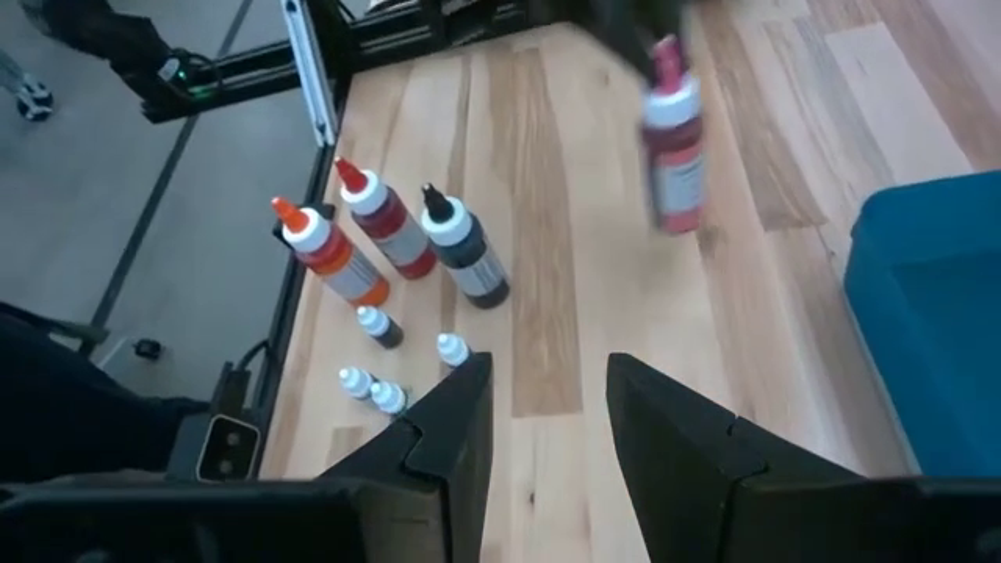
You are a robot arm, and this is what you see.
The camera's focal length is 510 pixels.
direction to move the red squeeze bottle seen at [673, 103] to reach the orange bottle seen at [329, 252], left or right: left
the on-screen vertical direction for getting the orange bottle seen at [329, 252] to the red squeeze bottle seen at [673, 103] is up
